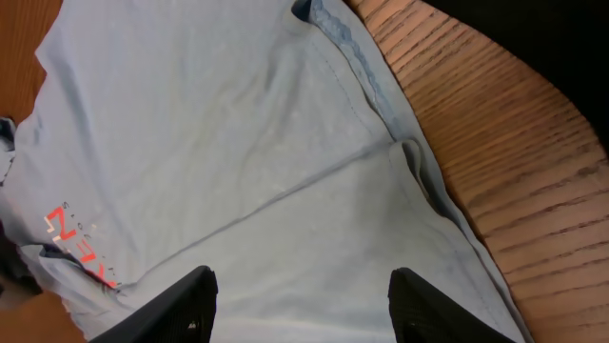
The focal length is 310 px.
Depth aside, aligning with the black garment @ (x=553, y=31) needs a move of 9.4 cm to the right and 7.1 cm up.
